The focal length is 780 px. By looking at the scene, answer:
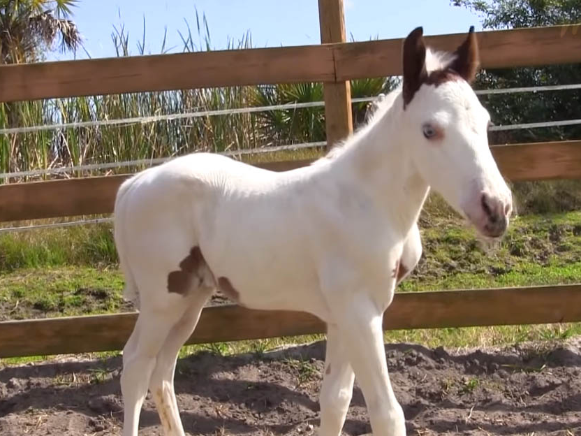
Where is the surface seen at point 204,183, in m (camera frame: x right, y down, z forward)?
(-0.35, -0.14, 3.19)

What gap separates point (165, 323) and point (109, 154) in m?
5.04

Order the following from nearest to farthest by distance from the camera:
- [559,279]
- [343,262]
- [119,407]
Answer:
[343,262] < [119,407] < [559,279]

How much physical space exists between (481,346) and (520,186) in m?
3.75

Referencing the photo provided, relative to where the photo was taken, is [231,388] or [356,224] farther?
[231,388]

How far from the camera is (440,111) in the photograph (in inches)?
102

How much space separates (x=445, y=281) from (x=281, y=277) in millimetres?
3518

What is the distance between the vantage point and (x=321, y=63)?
4072 millimetres

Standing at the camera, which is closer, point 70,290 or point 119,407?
point 119,407

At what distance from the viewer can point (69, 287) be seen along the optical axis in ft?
20.6

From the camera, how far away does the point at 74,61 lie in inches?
159

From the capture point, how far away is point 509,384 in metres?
3.99

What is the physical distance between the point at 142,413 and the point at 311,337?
1.24 m

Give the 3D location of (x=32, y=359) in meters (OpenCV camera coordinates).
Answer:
(-1.63, 0.89, 4.95)

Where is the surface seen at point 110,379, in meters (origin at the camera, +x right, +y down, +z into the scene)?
(-0.97, 0.87, 4.23)

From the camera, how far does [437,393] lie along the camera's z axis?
3.96 meters

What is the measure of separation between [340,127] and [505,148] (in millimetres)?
853

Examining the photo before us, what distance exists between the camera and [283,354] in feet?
14.5

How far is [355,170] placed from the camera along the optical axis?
9.63 feet

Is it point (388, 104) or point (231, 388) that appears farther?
point (231, 388)

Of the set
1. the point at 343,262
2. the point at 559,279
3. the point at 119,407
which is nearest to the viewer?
the point at 343,262

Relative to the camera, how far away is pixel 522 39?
13.2ft

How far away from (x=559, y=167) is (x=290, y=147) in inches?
105
